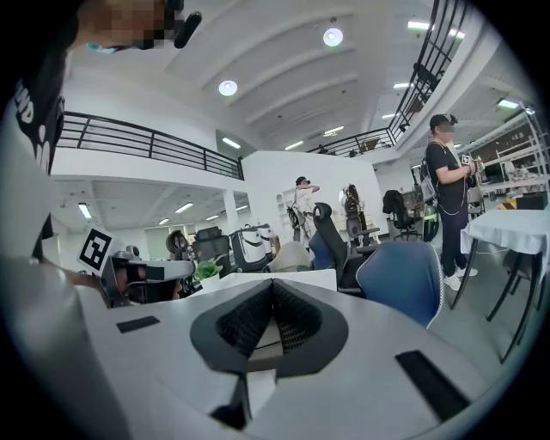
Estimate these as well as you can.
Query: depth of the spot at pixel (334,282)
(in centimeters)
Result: 47.8 cm
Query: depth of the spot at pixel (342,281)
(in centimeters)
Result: 101.8 cm
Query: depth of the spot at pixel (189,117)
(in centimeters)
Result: 285.2 cm
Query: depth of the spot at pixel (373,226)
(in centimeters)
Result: 251.7 cm
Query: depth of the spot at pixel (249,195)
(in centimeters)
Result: 432.2 cm
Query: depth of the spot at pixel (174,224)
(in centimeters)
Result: 560.8 cm
